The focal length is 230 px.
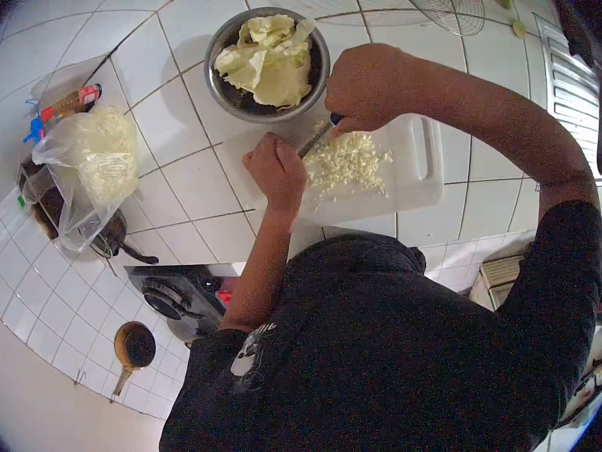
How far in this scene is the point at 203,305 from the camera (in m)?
0.877

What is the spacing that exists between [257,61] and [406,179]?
30.7cm

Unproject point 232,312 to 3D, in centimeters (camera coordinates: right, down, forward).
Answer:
(-11.8, 14.9, 36.8)

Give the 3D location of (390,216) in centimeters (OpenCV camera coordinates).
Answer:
(18.0, -1.9, 43.9)

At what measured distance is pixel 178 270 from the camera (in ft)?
2.766

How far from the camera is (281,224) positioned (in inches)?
14.60

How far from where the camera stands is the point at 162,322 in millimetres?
1152

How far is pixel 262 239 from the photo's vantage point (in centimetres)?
37.5

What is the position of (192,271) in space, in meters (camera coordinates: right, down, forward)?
(-0.450, 0.188, 0.872)

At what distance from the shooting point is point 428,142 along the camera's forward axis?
1.078 ft

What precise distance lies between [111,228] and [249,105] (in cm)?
58.2

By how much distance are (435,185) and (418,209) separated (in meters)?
0.063

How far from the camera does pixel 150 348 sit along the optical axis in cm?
96.8

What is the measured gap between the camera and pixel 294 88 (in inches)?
10.23

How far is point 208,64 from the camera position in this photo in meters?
0.242

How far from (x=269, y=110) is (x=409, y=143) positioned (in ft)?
0.754
